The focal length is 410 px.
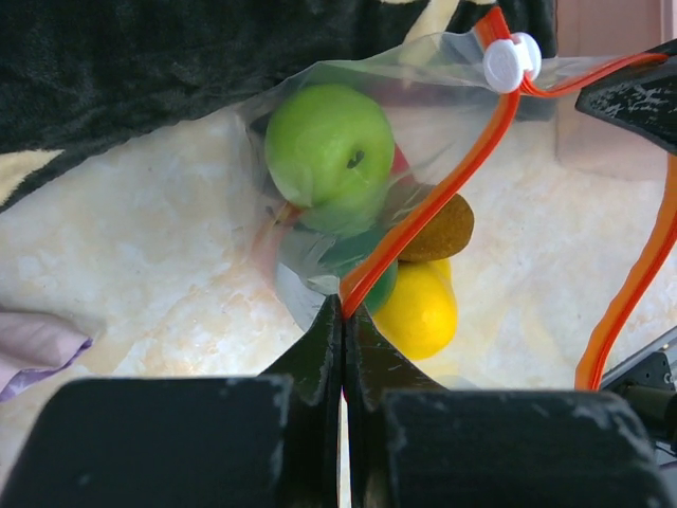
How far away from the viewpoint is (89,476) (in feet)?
0.10

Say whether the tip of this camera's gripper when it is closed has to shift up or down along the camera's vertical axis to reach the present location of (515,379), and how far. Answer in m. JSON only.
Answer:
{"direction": "down", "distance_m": 0.122}

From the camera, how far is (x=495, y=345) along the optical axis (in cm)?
45.5

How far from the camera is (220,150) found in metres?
0.34

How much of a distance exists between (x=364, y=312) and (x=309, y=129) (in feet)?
0.45

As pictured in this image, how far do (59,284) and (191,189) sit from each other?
0.382ft

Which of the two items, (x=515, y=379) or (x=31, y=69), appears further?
(x=515, y=379)

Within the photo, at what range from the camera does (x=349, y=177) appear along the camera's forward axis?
23.8 centimetres

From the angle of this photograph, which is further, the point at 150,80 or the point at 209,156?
the point at 209,156

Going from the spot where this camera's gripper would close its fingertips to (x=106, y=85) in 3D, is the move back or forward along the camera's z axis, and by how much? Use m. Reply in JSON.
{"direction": "forward", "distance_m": 0.065}

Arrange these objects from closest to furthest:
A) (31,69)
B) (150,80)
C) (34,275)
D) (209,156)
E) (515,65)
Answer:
(515,65) → (31,69) → (150,80) → (34,275) → (209,156)

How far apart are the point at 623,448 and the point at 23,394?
359 millimetres

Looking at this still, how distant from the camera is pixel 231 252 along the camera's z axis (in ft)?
1.13

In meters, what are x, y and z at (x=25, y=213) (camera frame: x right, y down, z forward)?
(-0.223, -0.029, 0.286)

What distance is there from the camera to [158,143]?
324 mm

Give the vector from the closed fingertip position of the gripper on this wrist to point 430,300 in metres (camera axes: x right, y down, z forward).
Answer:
(0.051, 0.008, 0.101)

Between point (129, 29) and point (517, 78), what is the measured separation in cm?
17.7

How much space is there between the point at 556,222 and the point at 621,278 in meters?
0.14

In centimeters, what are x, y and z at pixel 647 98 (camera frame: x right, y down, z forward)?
(11.7, -6.0, 15.7)

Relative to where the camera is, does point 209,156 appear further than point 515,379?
No

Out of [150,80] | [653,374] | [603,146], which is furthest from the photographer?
[653,374]

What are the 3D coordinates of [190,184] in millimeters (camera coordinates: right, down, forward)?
(-124, -57, 333)

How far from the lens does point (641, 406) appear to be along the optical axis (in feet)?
1.59

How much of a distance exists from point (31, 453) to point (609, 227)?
639 mm

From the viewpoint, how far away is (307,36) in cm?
25.5

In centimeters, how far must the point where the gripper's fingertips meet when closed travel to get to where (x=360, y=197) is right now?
10.7

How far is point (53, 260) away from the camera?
292 millimetres
